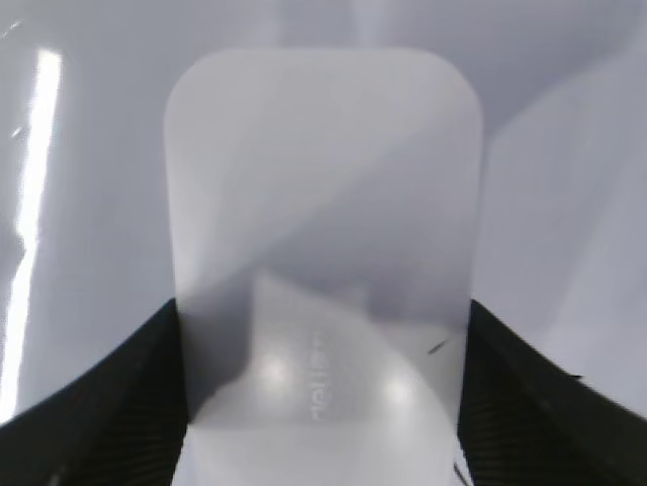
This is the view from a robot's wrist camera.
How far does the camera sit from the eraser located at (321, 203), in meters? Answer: That's 0.095m.
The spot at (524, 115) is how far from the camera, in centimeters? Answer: Looks like 17.6cm.
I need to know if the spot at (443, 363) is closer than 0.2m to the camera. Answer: yep
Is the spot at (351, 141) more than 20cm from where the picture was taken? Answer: nope
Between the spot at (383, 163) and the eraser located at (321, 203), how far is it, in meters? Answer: About 0.014m apart.
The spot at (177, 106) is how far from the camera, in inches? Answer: It's 3.6in away.
